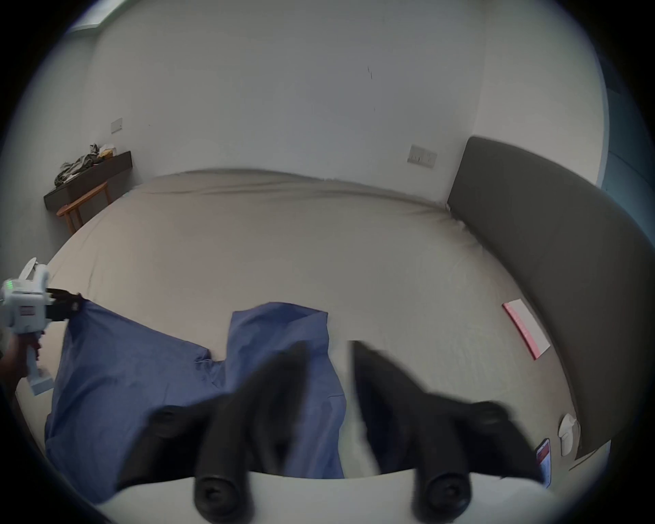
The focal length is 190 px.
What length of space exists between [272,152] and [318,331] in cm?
100.1

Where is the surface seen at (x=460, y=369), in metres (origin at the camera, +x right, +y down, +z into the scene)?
(0.249, 0.201, 0.272)

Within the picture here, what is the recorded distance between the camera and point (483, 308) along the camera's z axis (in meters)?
0.405

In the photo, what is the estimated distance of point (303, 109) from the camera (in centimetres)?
78.9

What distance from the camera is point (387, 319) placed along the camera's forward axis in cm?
35.4

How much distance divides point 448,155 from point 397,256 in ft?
2.959

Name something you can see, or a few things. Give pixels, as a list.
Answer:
- headboard (553, 256)

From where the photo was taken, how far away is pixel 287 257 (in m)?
0.456

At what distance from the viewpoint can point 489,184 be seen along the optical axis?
2.226 feet

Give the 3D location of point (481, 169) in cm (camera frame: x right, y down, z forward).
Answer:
(80.2, -48.2, 72.2)

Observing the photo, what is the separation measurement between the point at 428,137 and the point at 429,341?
1.078m

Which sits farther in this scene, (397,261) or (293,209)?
(293,209)

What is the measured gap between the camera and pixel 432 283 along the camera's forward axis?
1.495 feet

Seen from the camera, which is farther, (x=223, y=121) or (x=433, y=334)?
(x=223, y=121)

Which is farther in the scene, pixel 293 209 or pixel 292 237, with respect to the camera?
pixel 293 209

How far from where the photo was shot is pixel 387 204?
0.856m

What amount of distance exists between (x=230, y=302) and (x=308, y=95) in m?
1.009

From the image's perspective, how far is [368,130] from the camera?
2.819ft
